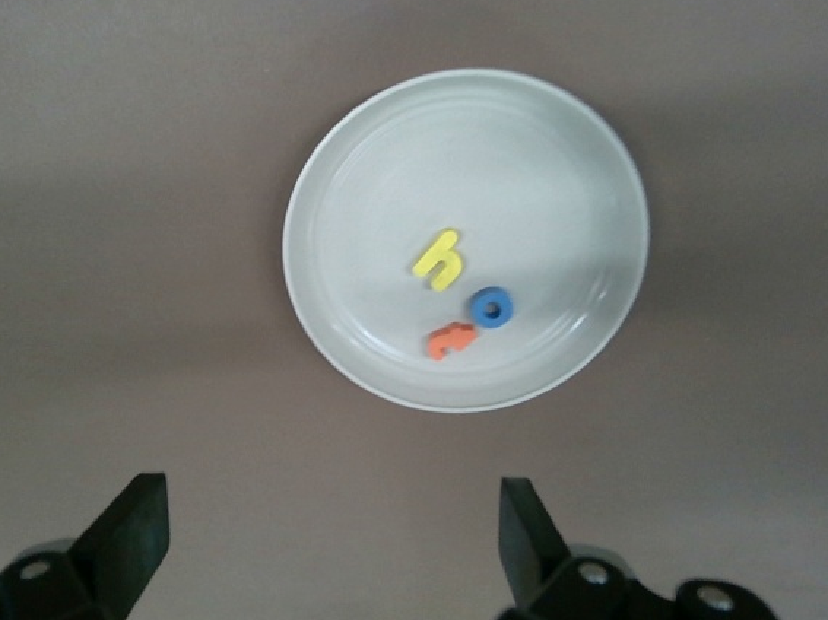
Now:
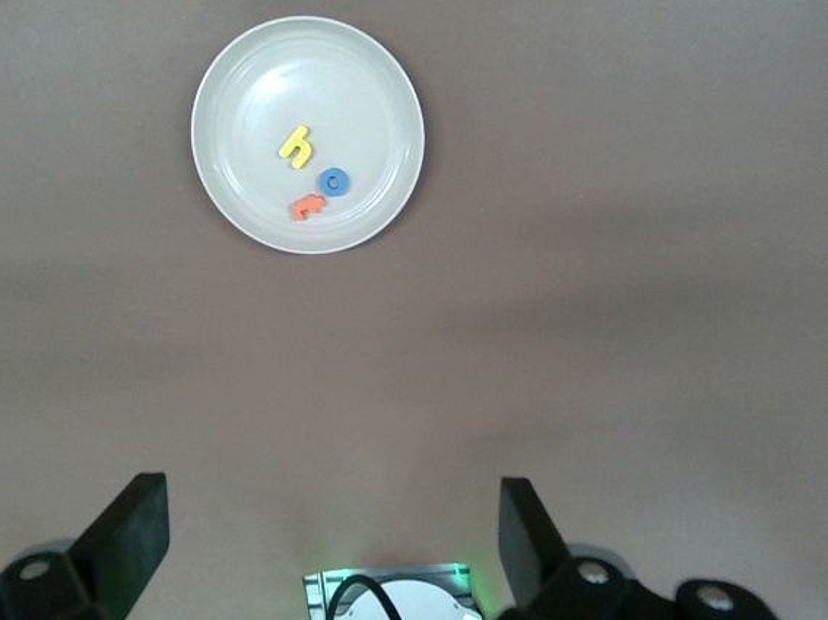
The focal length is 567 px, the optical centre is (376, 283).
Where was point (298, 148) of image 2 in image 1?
[442, 263]
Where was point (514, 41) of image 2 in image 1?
[802, 90]
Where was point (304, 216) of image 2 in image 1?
[443, 356]
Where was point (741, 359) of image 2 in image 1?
out of view
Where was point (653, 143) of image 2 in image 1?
out of view
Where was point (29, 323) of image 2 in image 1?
[63, 478]
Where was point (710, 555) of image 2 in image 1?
out of view
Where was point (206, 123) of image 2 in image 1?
[305, 232]
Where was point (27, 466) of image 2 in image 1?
out of view
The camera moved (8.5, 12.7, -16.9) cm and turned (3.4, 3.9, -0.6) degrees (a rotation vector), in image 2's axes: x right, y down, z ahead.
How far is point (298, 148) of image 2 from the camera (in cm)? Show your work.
Same point in image 1: (442, 263)
Lens distortion: small
Without the rotation = (442, 263) rotated by (-3.4, -3.9, 0.6) degrees = (403, 297)
Parallax in y = 297 - 148 = 149 px
Pixels from centre = 297 - 283 = 14 px
Depth = (focal length · move down - pixels from centre · move ahead) / parallax = (567 · 12.7 - 14 · (-16.9)) / 149 = (7200.9 - (-236.6)) / 149 = 7437.5 / 149 = 49.9 cm
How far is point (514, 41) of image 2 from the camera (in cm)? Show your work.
Same point in image 1: (802, 90)
Lens distortion: small
Without the rotation = (802, 90) rotated by (-3.4, -3.9, 0.6) degrees = (740, 139)
Parallax in x = 740 - 514 = 226 px
Pixels from centre = 740 - 376 = 364 px
Depth = (focal length · move right - pixels from centre · move ahead) / parallax = (567 · 8.5 - 364 · (-16.9)) / 226 = (4819.5 - (-6151.6)) / 226 = 10971.1 / 226 = 48.5 cm
